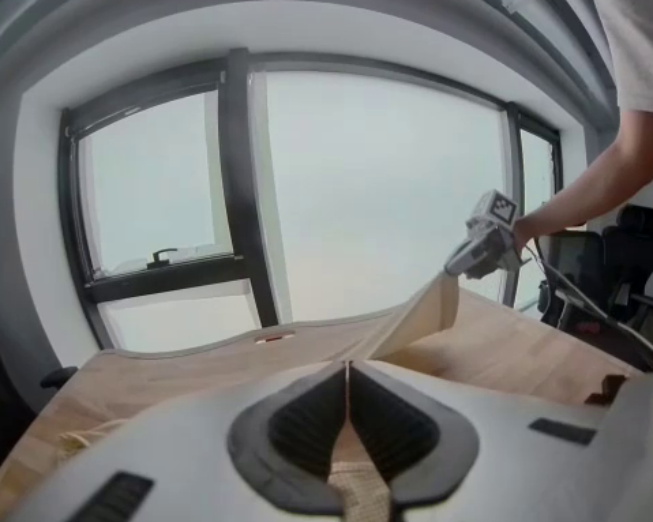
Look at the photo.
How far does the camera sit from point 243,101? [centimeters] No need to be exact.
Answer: Approximately 64 cm.
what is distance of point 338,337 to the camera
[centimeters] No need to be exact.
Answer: Approximately 52 cm.
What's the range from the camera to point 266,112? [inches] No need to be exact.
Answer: Approximately 29 in.
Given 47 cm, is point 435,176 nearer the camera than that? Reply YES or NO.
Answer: NO.
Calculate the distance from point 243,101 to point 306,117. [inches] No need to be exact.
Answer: Approximately 11 in.
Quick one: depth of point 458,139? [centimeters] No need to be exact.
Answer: Approximately 93 cm.
